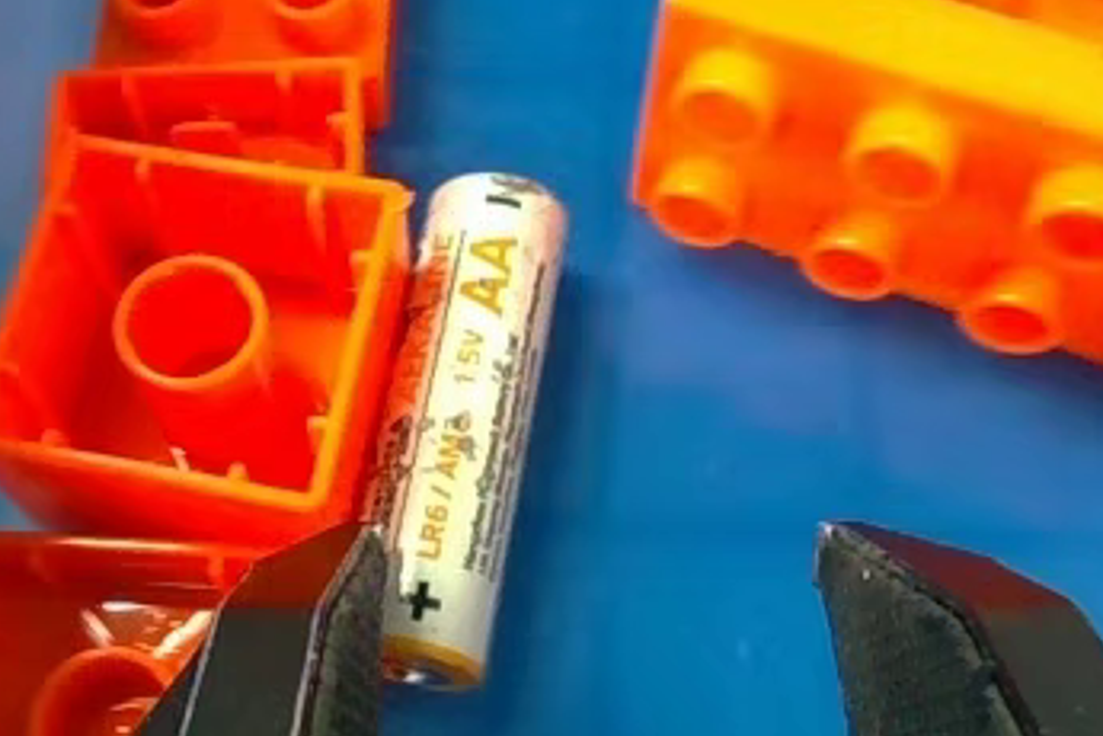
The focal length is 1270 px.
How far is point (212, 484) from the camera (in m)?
0.10
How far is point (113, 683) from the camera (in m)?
0.10
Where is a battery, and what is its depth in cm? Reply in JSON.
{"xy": [461, 414], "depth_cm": 11.6}
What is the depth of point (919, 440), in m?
0.12
